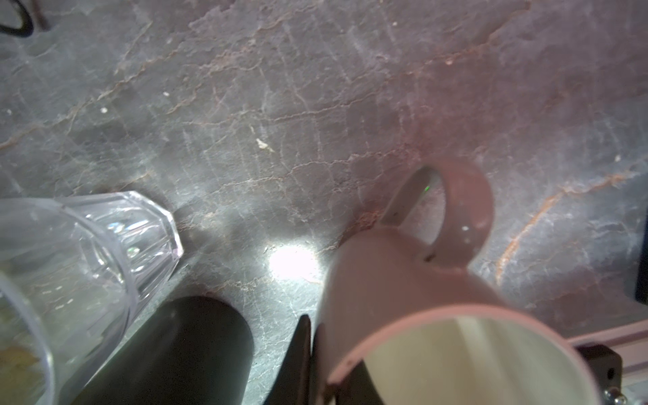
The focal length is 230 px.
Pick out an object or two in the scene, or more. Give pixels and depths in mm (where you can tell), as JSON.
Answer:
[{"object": "table", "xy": [316, 105], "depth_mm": 144}, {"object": "grey mug", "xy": [403, 280]}, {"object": "glass", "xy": [105, 252]}]

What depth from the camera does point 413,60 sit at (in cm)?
14.2

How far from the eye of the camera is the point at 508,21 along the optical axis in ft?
0.464

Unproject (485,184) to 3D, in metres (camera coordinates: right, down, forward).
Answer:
(0.111, -0.009, 0.153)

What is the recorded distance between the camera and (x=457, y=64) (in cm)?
14.4

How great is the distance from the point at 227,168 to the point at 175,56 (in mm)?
67

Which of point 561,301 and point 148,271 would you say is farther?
point 561,301

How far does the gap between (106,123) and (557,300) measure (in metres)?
0.341

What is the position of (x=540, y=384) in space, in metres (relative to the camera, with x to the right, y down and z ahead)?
(0.083, 0.065, 0.085)

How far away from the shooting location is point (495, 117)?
15.2cm

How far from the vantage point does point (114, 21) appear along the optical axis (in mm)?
129

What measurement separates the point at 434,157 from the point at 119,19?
8.09 inches

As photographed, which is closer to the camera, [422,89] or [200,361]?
[200,361]

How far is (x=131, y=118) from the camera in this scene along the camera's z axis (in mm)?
139

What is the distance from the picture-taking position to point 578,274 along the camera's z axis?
176 mm

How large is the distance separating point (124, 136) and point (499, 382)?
23.6 cm

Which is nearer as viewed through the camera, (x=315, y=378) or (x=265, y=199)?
(x=315, y=378)

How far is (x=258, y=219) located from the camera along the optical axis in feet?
0.507
